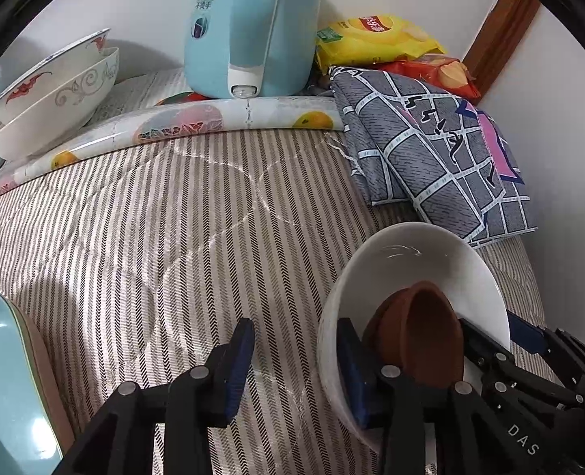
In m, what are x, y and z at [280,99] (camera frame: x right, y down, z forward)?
(-0.011, -0.127, 0.203)

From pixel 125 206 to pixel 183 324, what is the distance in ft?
0.340

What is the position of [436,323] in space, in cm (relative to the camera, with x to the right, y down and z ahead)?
(8.0, 4.5, 11.5)

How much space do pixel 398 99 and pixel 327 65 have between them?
0.110m

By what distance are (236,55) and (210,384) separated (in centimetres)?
21.7

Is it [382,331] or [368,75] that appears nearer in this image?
[382,331]

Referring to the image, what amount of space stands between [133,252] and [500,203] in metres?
0.369

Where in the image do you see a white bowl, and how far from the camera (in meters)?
(428, 256), 0.127 meters

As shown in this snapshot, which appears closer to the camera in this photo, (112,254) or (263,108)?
(112,254)

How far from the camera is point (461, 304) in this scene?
4.97 inches

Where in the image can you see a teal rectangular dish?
(1, 385)

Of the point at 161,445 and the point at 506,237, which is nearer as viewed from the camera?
the point at 161,445

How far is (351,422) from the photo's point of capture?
0.067 meters

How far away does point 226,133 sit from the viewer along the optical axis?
0.689 feet

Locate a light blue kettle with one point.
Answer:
(250, 32)

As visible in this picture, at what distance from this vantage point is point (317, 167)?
208 millimetres

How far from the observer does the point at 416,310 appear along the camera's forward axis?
11.4cm

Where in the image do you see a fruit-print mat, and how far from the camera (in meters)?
[201,118], 0.185 meters

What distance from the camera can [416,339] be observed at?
0.117 metres

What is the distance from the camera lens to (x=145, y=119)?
0.173 m

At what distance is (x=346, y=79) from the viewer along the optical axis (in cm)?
17.9
